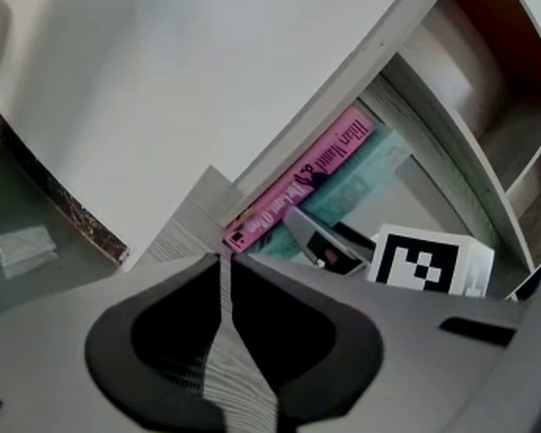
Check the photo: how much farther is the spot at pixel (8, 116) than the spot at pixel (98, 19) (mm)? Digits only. 109
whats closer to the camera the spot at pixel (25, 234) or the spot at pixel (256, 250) spot at pixel (256, 250)
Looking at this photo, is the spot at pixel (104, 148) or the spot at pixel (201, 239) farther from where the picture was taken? spot at pixel (104, 148)
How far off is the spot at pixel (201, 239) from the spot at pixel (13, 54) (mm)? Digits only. 713
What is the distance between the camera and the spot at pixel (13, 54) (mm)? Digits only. 292
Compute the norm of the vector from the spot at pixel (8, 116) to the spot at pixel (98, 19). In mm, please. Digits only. 450
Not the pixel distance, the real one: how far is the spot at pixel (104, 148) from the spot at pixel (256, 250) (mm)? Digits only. 406
